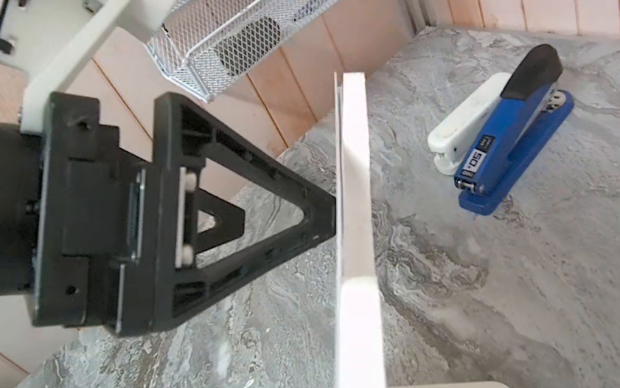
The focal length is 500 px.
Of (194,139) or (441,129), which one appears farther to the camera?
(441,129)

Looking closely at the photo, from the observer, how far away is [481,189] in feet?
1.276

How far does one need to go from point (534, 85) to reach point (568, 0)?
205 millimetres

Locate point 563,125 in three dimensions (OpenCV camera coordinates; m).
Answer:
(0.234, -0.059, 0.428)

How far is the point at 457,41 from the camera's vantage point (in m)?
0.628

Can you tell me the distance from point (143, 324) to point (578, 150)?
0.380m

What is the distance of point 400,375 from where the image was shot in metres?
0.339

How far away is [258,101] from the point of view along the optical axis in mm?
652

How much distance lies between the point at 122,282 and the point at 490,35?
571 millimetres

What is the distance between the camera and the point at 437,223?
16.56 inches

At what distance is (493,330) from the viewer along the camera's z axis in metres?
0.326

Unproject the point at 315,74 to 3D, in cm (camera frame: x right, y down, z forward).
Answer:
(1.1, -15.4, 68.3)

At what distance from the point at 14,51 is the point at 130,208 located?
7.8cm

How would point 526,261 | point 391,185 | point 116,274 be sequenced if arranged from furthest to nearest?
point 391,185, point 526,261, point 116,274

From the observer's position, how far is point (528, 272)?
1.121ft

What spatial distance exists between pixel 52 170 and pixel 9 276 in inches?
1.49

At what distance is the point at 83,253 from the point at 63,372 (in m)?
0.441

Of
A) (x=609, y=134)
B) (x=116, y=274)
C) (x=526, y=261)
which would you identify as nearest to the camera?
(x=116, y=274)

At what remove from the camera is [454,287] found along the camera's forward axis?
1.203 ft

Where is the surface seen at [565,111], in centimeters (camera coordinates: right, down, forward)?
(23.6, -7.2, 43.0)

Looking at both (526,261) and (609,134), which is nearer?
(526,261)

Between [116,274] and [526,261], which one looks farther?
[526,261]

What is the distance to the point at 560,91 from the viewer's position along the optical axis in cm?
45.1
